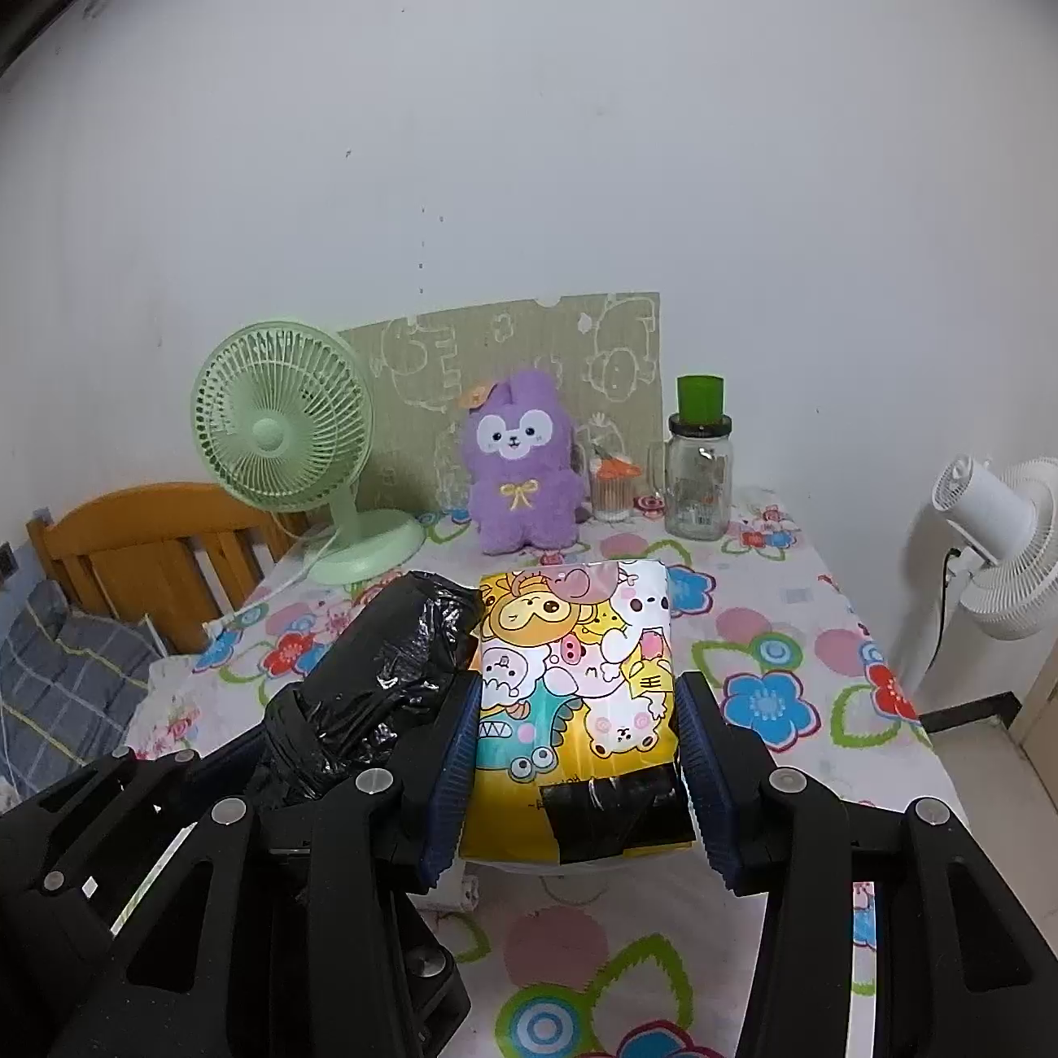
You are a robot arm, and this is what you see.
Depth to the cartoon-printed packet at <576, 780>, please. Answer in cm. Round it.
10
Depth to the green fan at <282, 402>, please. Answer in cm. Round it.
41
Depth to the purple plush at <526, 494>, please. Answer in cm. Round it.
56
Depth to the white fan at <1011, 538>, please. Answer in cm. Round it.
51
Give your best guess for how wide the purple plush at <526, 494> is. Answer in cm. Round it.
12
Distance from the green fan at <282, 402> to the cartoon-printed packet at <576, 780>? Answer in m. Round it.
0.47
